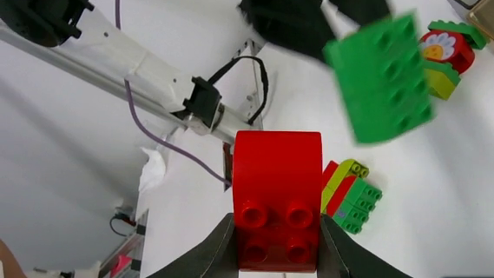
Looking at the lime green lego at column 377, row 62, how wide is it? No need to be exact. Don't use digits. forty-five millimetres
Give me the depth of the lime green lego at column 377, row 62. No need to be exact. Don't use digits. one hundred eighty-two millimetres
